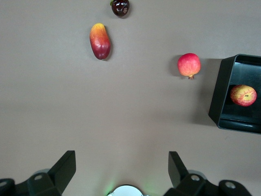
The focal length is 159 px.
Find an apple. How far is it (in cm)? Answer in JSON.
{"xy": [244, 95], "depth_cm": 52.3}
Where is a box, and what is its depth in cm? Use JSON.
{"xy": [224, 89], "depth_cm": 50.7}
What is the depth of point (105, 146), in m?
0.671
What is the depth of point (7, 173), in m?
0.734
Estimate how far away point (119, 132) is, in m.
0.654
